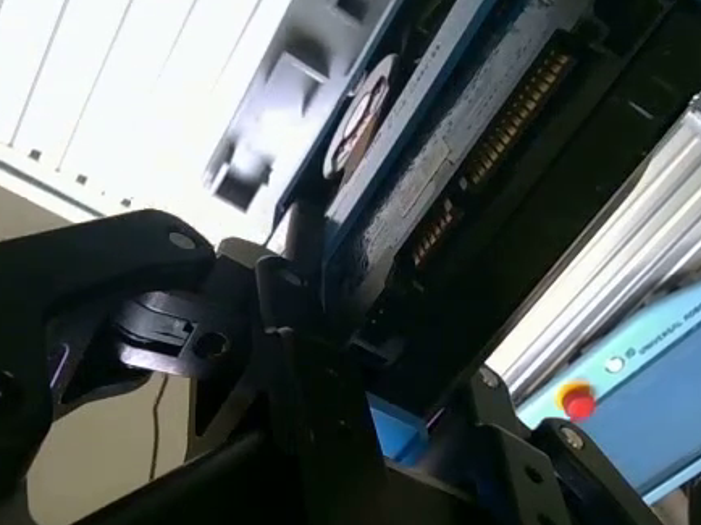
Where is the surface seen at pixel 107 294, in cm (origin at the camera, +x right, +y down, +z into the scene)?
(-3.3, 0.4, 8.6)

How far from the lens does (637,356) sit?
0.600 meters

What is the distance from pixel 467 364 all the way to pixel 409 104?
0.177 ft

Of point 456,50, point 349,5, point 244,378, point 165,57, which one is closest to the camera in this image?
point 244,378

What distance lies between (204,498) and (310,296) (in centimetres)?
5.1

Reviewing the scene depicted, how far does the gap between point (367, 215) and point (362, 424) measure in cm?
5.6

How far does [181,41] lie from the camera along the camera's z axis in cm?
49.1

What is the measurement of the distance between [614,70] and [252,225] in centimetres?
48.6

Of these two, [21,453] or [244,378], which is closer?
[21,453]

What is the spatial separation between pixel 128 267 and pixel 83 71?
468 millimetres

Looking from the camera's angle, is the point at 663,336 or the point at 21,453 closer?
the point at 21,453

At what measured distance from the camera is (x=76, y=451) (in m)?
1.616

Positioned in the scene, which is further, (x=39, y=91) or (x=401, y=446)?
(x=39, y=91)

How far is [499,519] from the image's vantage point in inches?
3.35

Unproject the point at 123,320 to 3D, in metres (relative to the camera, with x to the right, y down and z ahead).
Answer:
(-0.035, 0.009, 0.097)

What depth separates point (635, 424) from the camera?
641mm

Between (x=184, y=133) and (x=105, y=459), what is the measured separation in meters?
1.370

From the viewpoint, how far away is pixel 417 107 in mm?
126

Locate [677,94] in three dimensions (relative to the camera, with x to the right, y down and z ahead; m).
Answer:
(0.045, -0.023, 0.091)

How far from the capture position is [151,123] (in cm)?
51.8

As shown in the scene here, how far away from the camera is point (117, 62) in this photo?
0.496 meters

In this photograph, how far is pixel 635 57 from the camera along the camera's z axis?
0.297 feet

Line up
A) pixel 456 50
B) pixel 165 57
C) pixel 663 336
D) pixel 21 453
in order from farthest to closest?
1. pixel 663 336
2. pixel 165 57
3. pixel 456 50
4. pixel 21 453
